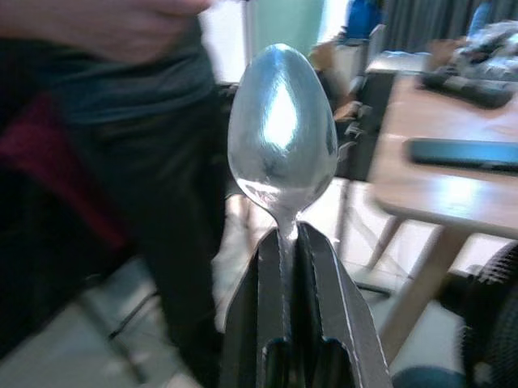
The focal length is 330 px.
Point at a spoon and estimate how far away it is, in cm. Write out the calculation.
Position in the image: (283, 147)
Edge pixels: (229, 161), (336, 161)
Size in the image = 336 - 229 = 107 px
Physical size ≈ 4.1 cm
Distance from the camera = focal length * physical size / size in the image = 330 * 4.1 / 107 = 12.6 cm
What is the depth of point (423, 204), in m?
0.401
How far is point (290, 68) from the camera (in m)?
0.121
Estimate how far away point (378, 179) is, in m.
0.451
